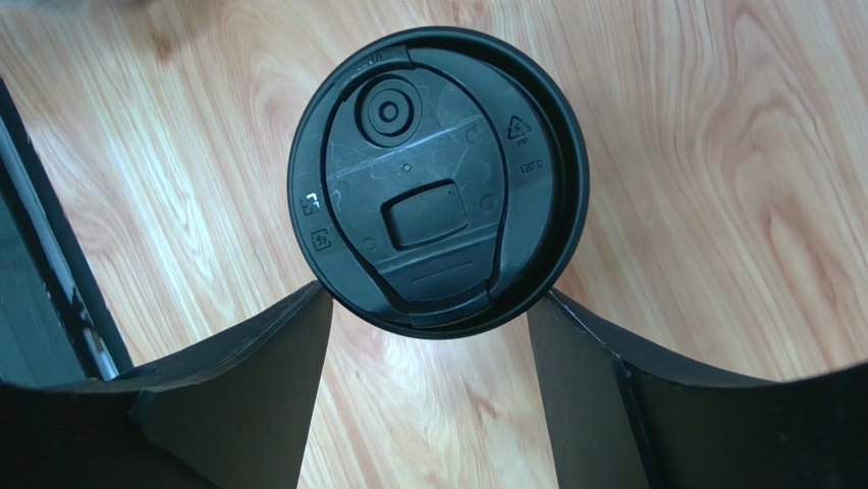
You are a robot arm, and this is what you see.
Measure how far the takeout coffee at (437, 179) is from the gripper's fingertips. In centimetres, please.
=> 4.9 centimetres
